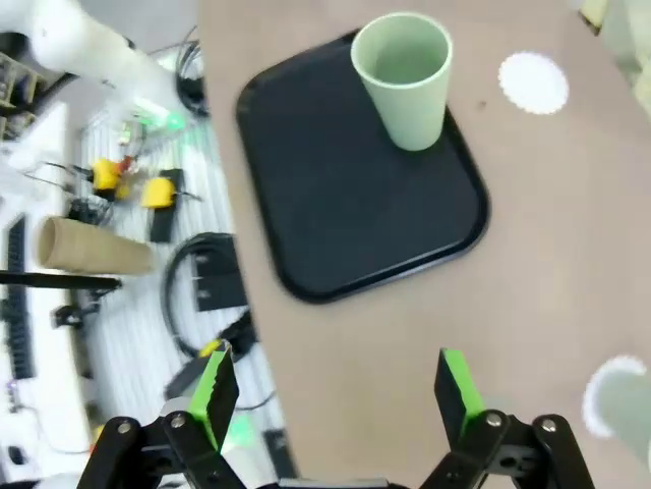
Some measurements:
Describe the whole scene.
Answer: A two-fingered gripper with green strips on its fingers is held above a brownish table with a black tray, pale green cups and white scalloped coasters. One cup stands on the tray and another is at the right edge of the view. To the left, beyond the table edge, is a cluttered area with cables, yellow and black items and a white robot arm.
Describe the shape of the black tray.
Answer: Square-like with rounded corners
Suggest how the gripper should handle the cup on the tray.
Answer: Grip its sides gently, keeping it upright
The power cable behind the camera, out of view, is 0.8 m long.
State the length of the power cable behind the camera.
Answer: The power cable behind the camera is 0.8 m long.
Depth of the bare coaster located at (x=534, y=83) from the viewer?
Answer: About 38.9 centimetres from the camera.
